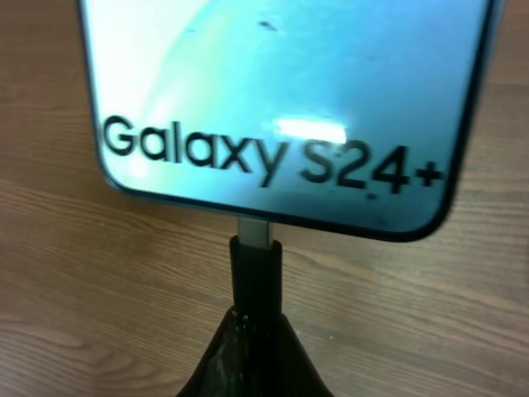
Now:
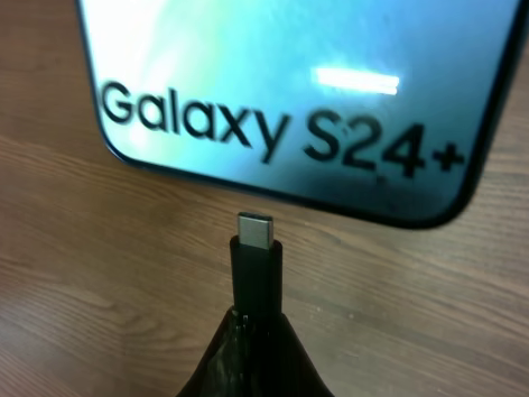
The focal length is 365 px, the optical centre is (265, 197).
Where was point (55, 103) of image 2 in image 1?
[19, 136]
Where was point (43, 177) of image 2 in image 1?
[5, 212]
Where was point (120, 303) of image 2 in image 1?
[91, 340]
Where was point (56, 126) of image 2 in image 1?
[20, 158]
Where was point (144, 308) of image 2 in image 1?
[117, 345]
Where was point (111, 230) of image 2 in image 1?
[80, 264]
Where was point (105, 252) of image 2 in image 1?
[75, 288]
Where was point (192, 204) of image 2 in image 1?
[165, 233]
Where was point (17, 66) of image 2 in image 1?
out of view
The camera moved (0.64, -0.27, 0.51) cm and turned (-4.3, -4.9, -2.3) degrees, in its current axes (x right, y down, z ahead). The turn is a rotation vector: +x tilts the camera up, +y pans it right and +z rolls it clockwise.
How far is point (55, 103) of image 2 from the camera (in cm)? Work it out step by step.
Same point in image 1: (19, 136)
Lens distortion: small
With the camera's turn undone = (19, 136) rotated by (4.3, 4.9, 2.3) degrees = (62, 102)
Parallax in x = 62 − 55 = 7 px, too small to triangulate
Estimated depth ≈ 53.1 cm
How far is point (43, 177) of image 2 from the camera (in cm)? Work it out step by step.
Same point in image 1: (5, 212)
Lens distortion: small
With the camera's turn undone = (5, 212) rotated by (4.3, 4.9, 2.3) degrees = (49, 175)
Parallax in x = 49 − 43 = 6 px, too small to triangulate
Estimated depth ≈ 51.8 cm
